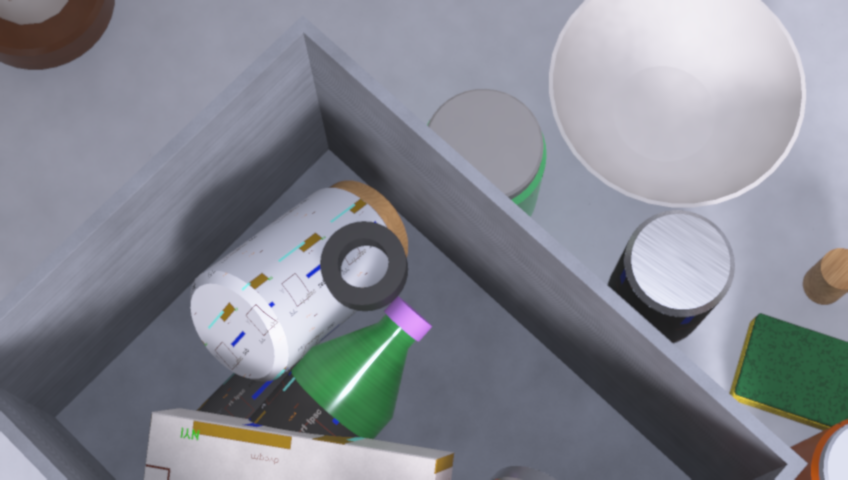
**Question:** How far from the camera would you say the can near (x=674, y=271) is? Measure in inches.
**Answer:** About 35.6 in

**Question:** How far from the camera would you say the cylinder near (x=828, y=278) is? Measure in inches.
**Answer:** About 38.0 in

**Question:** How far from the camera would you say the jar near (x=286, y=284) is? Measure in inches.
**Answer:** About 33.5 in

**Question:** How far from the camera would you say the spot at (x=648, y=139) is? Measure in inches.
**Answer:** About 41.1 in

